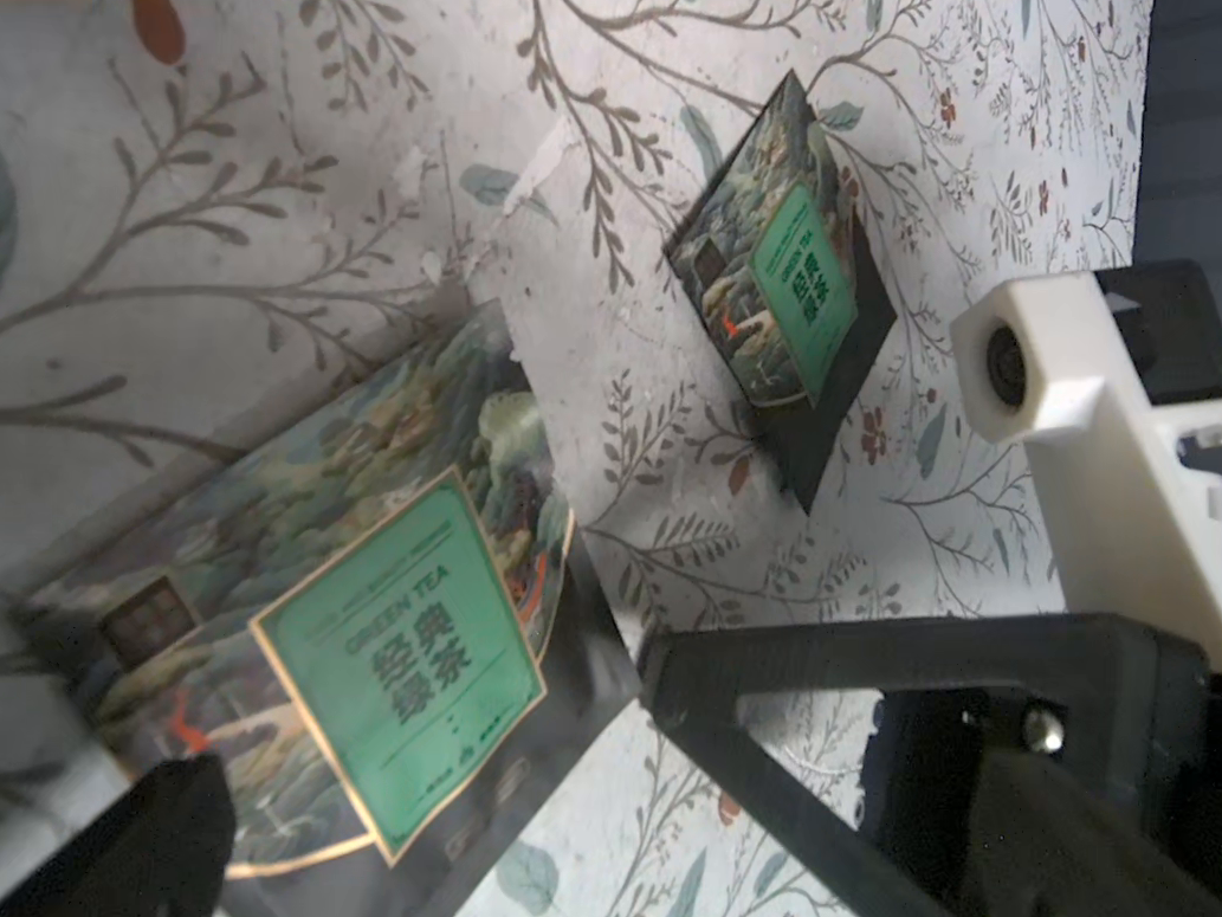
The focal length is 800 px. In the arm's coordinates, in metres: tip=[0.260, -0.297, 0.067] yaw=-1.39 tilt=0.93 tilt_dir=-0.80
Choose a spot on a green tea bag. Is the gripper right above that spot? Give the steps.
Green tea bag: pixel (316, 618)
Going straight down, the gripper lands at: (375, 684)
Offset right in the image ≈ -0.010 m
Offset up in the image ≈ 0.012 m
Image right, in the arm's axes = (cos(yaw), sin(yaw)) = (cos(-1.39), sin(-1.39)) = (0.180, -0.984)
Image up, in the arm's axes = (-sin(yaw), cos(yaw)) = (0.984, 0.180)
Move = offset right × image right + offset up × image up = -0.010 × (0.180, -0.984) + 0.012 × (0.984, 0.180) = (0.010, 0.012) m
New position = tip + move = (0.260, -0.297) + (0.010, 0.012) = (0.270, -0.285) m
Length of the move = √(0.010² + 0.012²) = 0.016 m
Lined up (within 0.02 m)? 0.016 < 0.02, so yes
